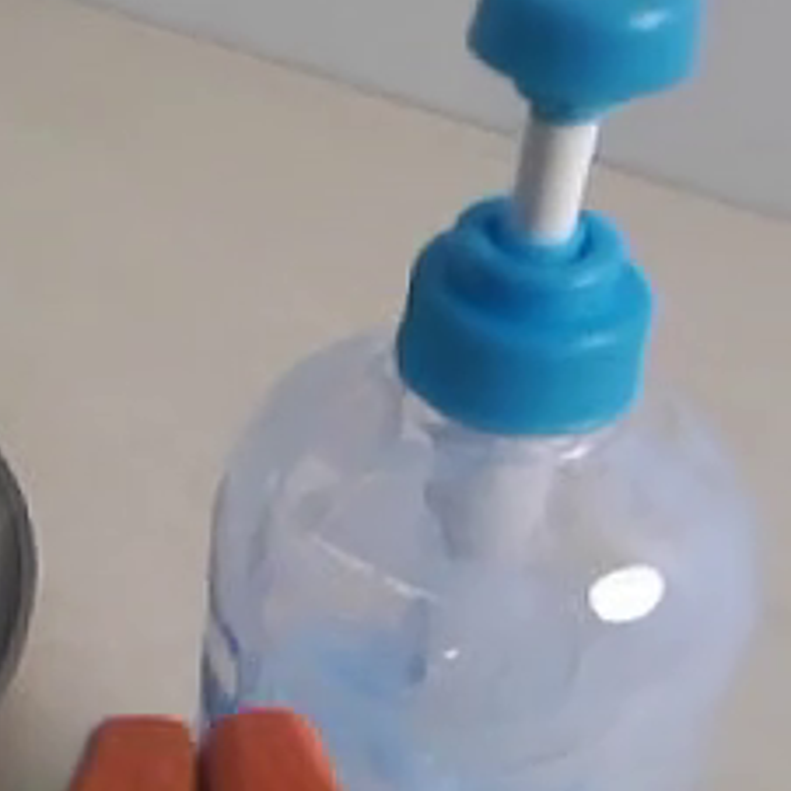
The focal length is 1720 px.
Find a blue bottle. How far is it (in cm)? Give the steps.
Position in the image: (481, 610)
Endpoints: (301, 363), (745, 514)
Apparent size = √((745 - 301)² + (514 - 363)²) = 469 px
Actual size ≈ 7.3 cm
Distance = focal length × actual size / apparent size = 1720 × 7.3 / 469 = 26.8 cm
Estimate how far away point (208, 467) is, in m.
0.552
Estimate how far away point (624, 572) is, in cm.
25.6
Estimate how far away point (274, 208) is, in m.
0.687
